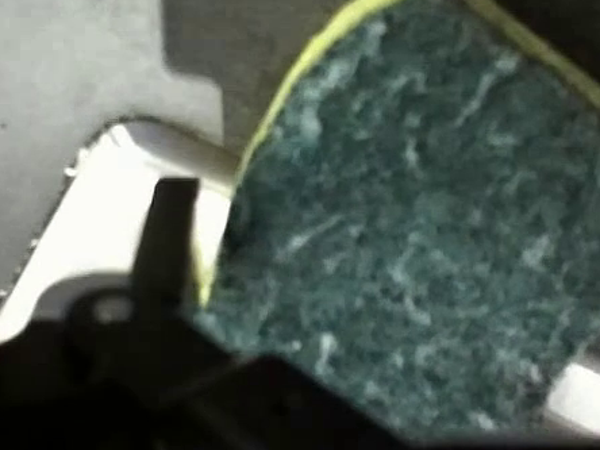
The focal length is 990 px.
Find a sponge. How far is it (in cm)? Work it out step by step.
Position in the image: (473, 214)
Endpoints: (271, 104), (582, 347)
Span in the image = √((582 − 271)² + (347 − 104)²) = 395 px
Physical span ≈ 6.4 cm
Depth = focal length × physical span ÷ span in the image = 990 × 6.4 ÷ 395 = 16.0 cm
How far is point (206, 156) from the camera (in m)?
0.191
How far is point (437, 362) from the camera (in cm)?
16.5
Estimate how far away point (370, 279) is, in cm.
16.0
